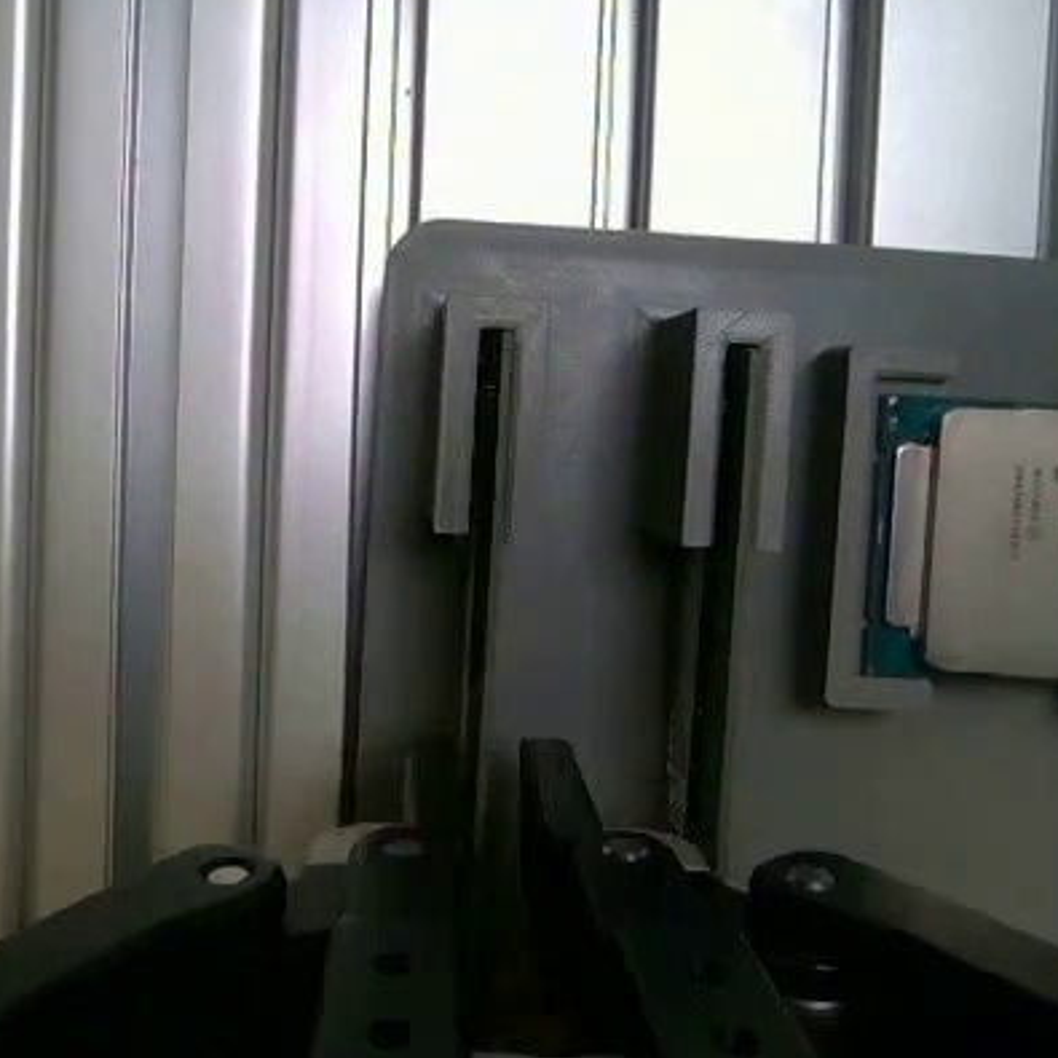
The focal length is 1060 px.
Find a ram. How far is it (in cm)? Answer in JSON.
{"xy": [483, 537], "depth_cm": 16.3}
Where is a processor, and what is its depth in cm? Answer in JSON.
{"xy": [1043, 537], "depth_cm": 16.4}
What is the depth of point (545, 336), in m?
0.176
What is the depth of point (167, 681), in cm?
18.3
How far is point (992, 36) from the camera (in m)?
0.184
